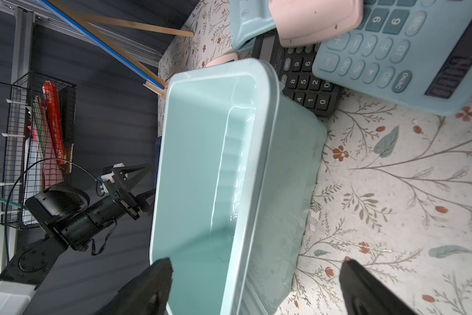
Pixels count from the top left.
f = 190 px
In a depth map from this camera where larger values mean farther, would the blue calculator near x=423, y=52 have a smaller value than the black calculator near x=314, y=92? yes
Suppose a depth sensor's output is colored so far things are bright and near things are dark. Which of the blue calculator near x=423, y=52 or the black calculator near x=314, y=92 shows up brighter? the black calculator
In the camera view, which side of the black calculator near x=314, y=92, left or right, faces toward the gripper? left
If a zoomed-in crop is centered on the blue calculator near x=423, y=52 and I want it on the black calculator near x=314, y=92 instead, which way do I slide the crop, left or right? left
